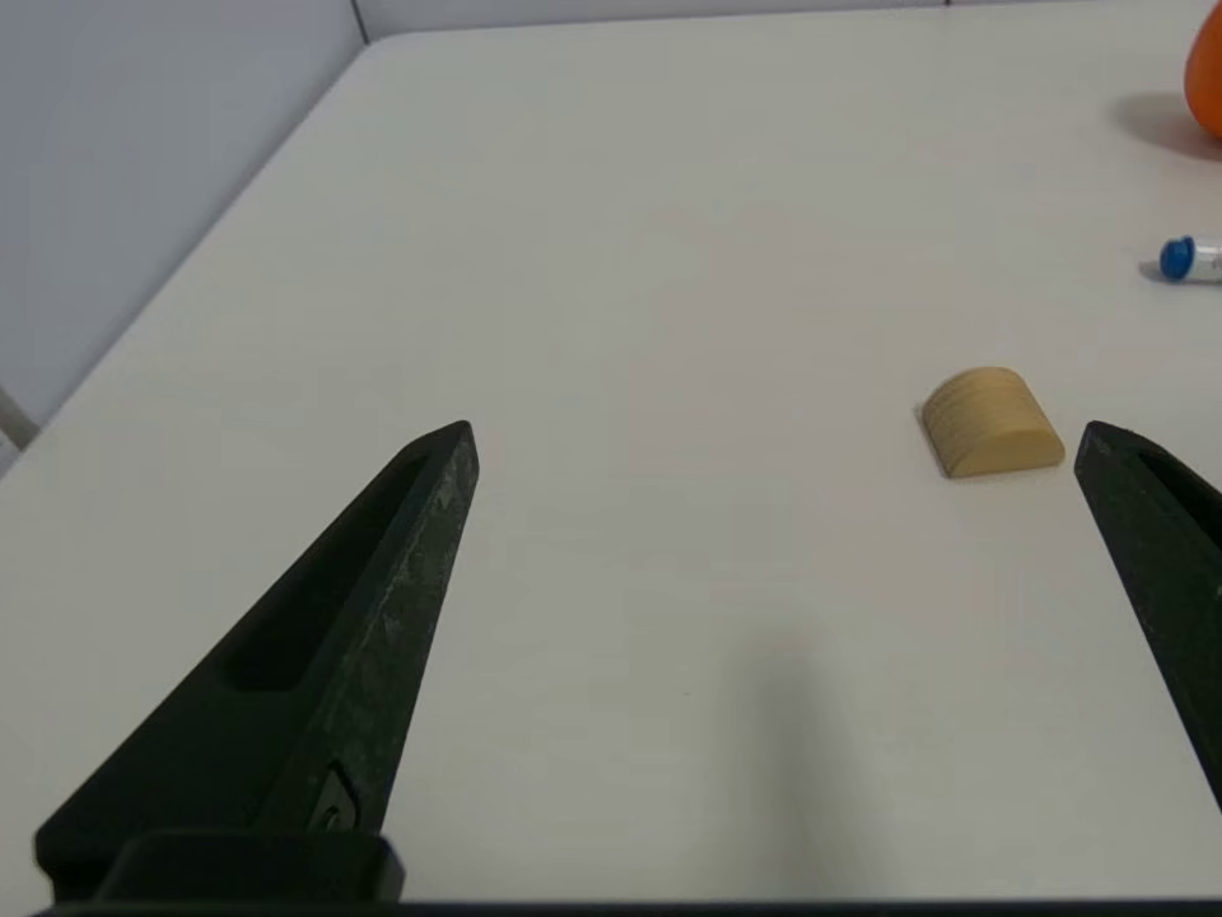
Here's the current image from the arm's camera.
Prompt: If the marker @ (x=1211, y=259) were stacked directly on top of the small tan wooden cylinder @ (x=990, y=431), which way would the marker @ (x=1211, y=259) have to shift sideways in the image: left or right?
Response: Left

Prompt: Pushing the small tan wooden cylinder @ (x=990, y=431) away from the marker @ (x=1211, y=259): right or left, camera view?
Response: Left

